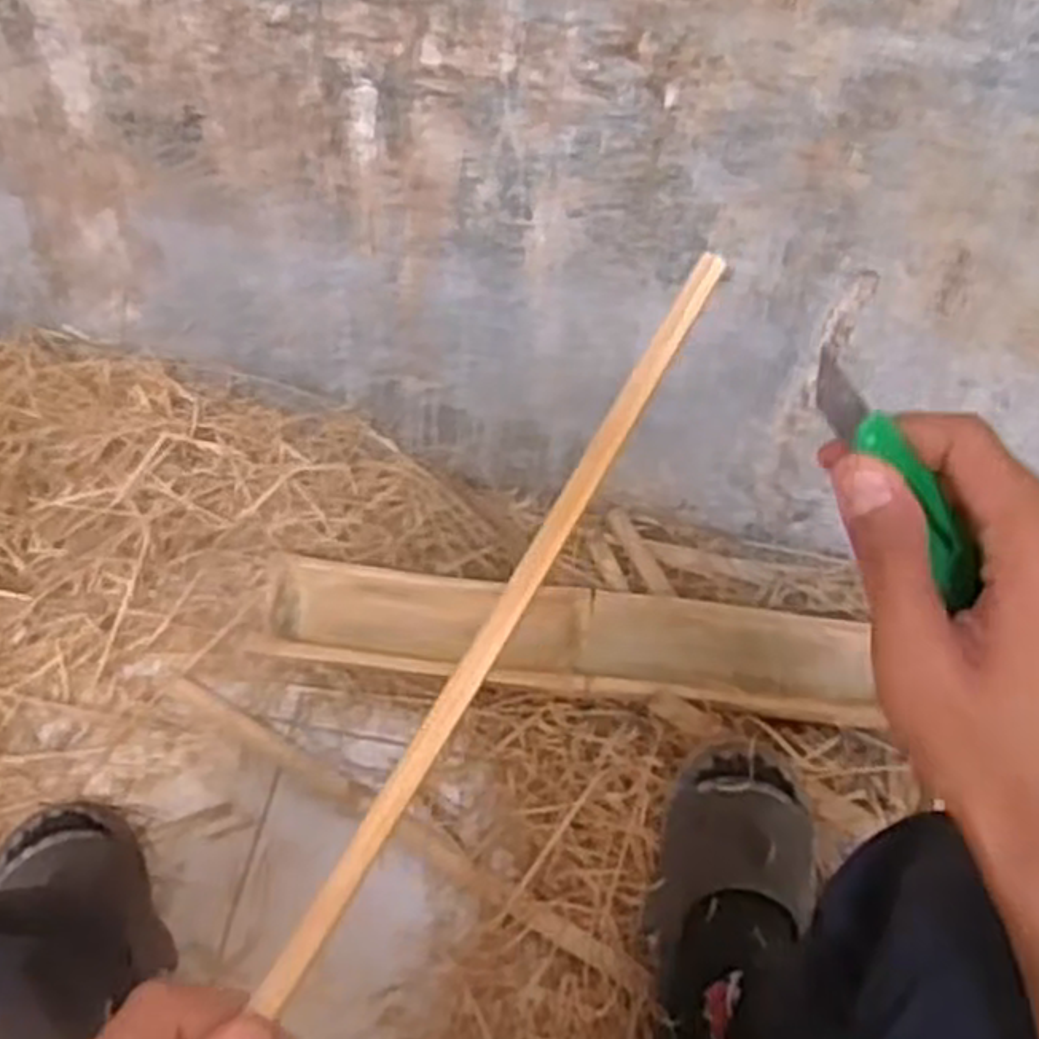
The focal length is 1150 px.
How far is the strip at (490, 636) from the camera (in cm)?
34.0
